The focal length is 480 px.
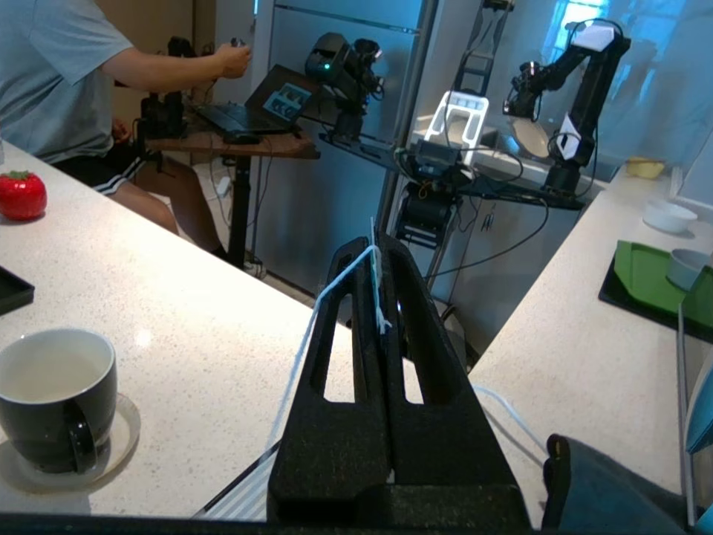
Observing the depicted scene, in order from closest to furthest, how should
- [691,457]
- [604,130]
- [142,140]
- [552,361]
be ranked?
[691,457], [552,361], [142,140], [604,130]

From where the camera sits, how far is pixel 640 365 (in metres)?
0.685

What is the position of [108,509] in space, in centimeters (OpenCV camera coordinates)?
(-19.8, 19.3, 36.8)

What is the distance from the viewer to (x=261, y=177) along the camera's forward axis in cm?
203.9

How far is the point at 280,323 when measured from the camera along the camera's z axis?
617 millimetres

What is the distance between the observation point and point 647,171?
5.430 ft

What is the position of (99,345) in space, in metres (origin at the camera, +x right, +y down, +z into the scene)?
(-0.221, 0.067, 0.399)

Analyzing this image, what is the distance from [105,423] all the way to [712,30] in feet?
6.690

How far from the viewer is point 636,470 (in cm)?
51.4

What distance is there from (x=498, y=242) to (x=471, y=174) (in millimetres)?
353

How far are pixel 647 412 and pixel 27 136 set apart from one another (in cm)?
156.5

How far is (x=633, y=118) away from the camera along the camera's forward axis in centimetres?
179.2

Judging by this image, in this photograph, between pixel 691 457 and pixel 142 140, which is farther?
pixel 142 140

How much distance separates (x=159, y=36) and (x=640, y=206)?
2.808 meters

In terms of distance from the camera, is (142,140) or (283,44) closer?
(142,140)

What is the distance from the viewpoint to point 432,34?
63.19 inches

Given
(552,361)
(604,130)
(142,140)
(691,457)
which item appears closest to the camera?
(691,457)

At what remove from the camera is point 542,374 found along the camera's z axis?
0.629m

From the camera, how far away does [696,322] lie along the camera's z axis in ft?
2.239

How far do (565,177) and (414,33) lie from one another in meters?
0.672

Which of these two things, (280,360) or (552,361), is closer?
(280,360)

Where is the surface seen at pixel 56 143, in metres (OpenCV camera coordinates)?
(-0.872, -0.359, 1.341)

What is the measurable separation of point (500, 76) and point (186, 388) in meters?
1.624
